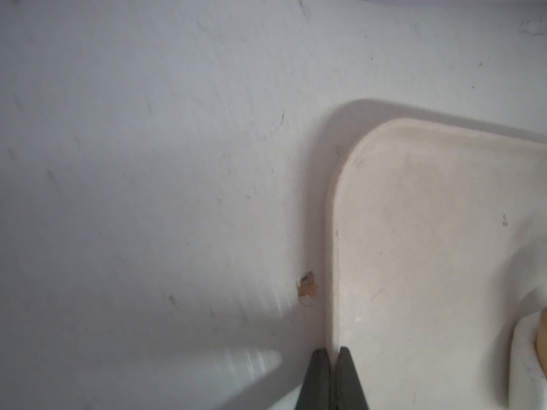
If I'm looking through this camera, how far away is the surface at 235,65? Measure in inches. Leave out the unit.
2.9
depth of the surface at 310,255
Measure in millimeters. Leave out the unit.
89
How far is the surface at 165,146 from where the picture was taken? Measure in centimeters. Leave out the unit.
7.2
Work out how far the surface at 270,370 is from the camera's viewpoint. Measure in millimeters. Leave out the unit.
92
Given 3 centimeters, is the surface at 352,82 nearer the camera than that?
no
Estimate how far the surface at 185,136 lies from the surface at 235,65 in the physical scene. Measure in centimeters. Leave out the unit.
2.5
